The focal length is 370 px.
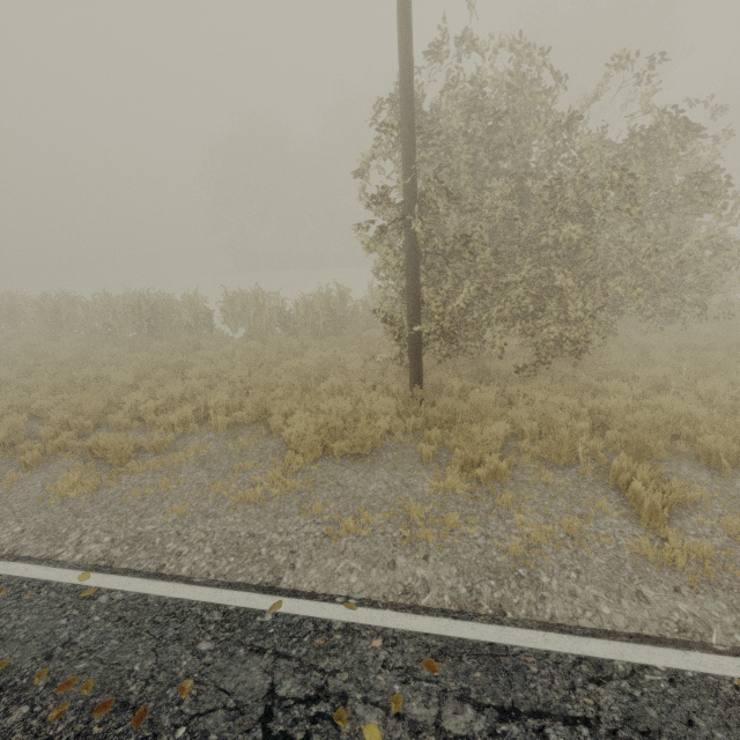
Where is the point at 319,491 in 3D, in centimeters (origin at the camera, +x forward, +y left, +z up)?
(553, 75, -182)

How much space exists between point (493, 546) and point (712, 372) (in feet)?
22.4

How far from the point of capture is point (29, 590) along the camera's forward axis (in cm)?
409

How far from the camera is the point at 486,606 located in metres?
3.67

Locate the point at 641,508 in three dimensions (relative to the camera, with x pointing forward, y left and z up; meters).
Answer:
(4.66, -3.42, -1.74)

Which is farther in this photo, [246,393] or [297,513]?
[246,393]

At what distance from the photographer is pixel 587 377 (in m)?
8.22

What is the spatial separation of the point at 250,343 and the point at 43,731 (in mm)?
10165

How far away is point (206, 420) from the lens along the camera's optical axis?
328 inches

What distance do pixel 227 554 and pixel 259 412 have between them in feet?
13.2

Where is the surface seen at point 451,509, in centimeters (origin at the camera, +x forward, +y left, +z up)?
(500, -110, -188)

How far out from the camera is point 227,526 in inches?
197

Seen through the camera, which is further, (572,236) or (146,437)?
(146,437)

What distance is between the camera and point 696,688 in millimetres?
2828

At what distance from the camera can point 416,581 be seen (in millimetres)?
4016

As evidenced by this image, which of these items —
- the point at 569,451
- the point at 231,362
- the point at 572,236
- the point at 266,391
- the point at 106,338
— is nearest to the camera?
the point at 569,451

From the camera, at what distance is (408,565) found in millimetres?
4195

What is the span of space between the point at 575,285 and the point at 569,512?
4.36 m

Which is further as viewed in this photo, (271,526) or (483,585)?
(271,526)

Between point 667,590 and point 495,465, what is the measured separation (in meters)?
2.20

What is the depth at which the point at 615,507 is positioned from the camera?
482 cm

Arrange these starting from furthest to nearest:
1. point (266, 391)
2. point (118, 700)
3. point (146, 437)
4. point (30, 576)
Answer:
point (266, 391) → point (146, 437) → point (30, 576) → point (118, 700)

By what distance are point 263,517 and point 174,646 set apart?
1.83m
